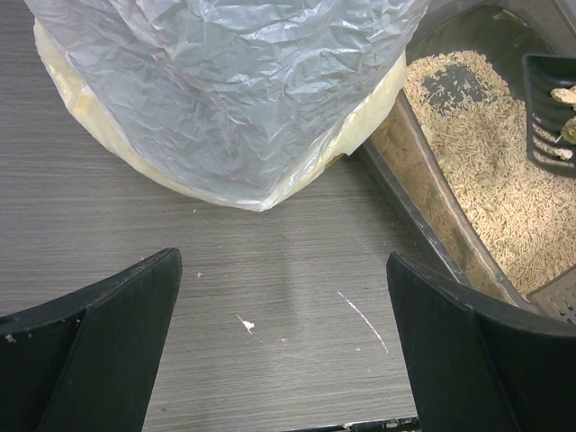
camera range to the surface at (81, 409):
80 mm
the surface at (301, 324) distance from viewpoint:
350 mm
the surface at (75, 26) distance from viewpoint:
180 mm
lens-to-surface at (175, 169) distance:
246 mm
